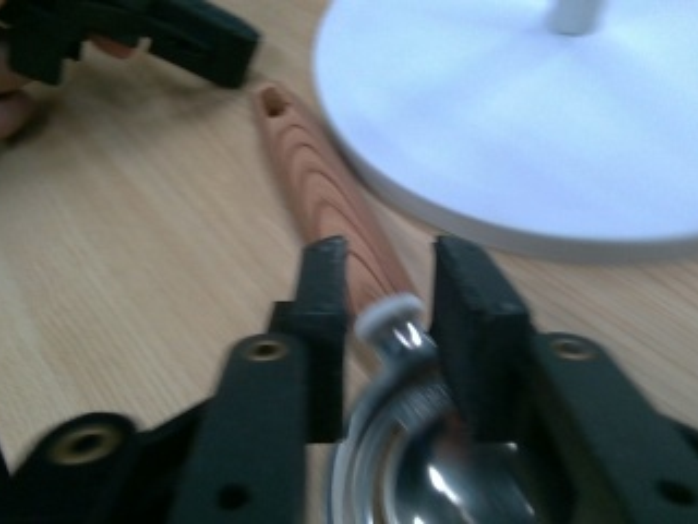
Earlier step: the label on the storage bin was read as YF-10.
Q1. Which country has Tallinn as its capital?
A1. Estonia

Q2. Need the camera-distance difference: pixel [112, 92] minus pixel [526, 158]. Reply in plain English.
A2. Pixel [112, 92] is 7.6 centimeters farther back.

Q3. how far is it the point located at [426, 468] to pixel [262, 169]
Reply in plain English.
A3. I get 13.0 centimeters.

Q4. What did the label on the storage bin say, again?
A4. YF-10

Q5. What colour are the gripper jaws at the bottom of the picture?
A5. Black

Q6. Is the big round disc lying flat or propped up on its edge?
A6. Lying flat

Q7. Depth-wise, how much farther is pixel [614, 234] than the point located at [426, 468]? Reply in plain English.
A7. Depth difference is 3.9 centimeters.

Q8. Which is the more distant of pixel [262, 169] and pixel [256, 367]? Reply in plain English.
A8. My answer is pixel [262, 169].

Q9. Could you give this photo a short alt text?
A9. Dark gripper jaws reach over a shiny metal utensil with a wood-grained handle, beside a round disc on a table.

